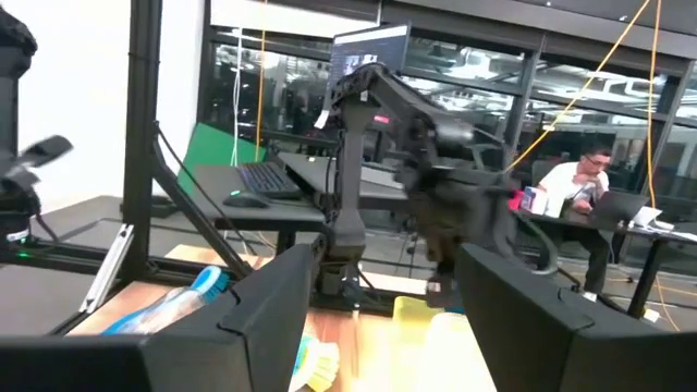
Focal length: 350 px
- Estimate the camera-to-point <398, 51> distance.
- In camera coordinates, point <398, 51> has a depth of 98 centimeters.
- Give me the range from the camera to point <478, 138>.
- Point <478, 138> appears at a camera distance of 42 centimeters.
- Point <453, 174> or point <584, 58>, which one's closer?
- Point <584, 58> and point <453, 174> differ in depth, and the closer of them is point <453, 174>.
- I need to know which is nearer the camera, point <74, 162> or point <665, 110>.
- Between point <74, 162> and point <665, 110>, the lens is nearest to point <74, 162>.
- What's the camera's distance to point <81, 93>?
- From the lens, point <81, 93> is about 246 centimeters away.
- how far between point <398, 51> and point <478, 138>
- Measured in 3D, the distance from point <398, 51> to point <478, 138> is 65 centimeters.
